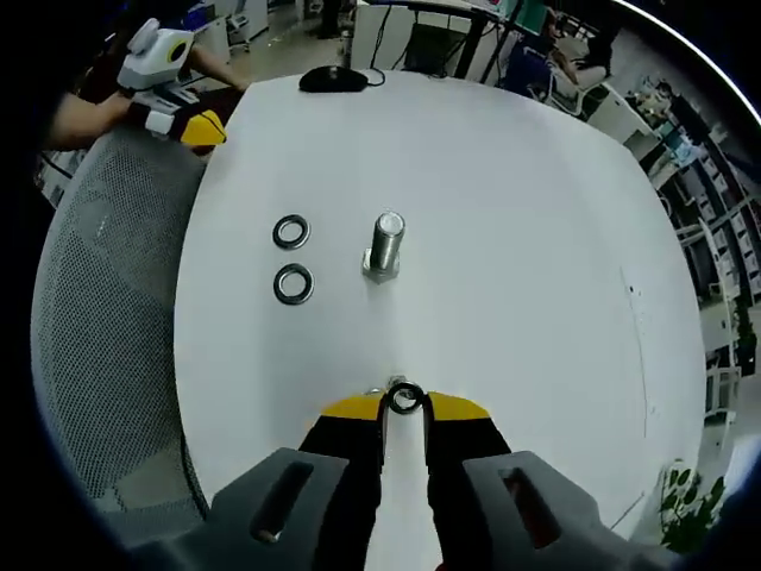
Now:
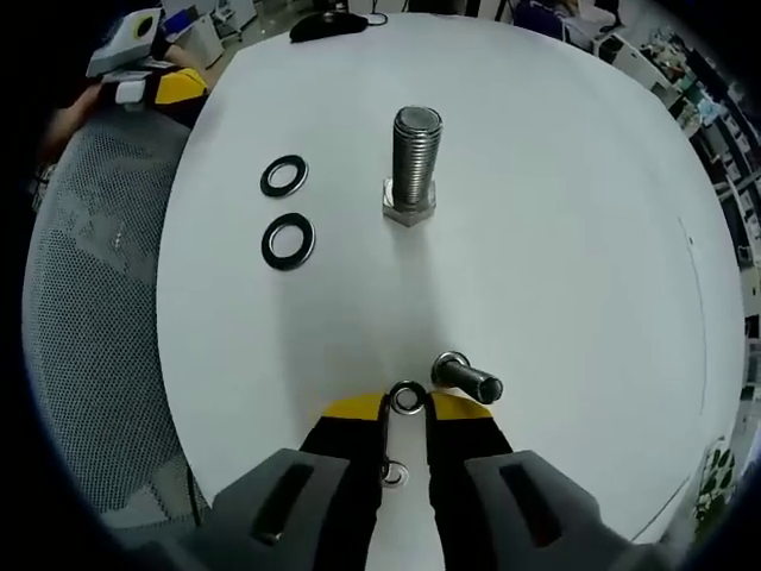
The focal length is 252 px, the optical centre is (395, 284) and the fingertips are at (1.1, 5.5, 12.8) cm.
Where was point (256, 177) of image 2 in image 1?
[268, 228]
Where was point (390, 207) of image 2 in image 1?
[367, 269]
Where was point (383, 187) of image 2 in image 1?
[363, 254]
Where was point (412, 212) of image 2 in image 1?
[382, 274]
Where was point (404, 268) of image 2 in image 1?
[374, 314]
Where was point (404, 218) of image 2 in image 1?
[377, 277]
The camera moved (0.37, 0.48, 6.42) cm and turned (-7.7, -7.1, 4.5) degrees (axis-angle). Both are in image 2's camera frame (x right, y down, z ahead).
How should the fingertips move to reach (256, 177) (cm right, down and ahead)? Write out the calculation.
Same point in image 1: (268, 228)
Lens distortion: too large to triangulate
Depth ≈ 15.2 cm
Right of the camera ≈ -10.2 cm
Down from the camera ≈ -7.8 cm
From the fingertips = (right, down, depth) - fingertips = (-10.2, -7.8, 15.2) - (1.1, 5.5, 12.8) = (-11.3, -13.3, 2.4) cm
Between the fingers? no
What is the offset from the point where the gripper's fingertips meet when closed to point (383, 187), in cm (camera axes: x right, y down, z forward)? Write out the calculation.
Same point in image 1: (363, 254)
Lens distortion: too large to triangulate
Depth ≈ 14.9 cm
Right of the camera ≈ -0.8 cm
Down from the camera ≈ -6.1 cm
From the fingertips = (right, down, depth) - fingertips = (-0.8, -6.1, 14.9) - (1.1, 5.5, 12.8) = (-1.9, -11.6, 2.1) cm
Between the fingers? no
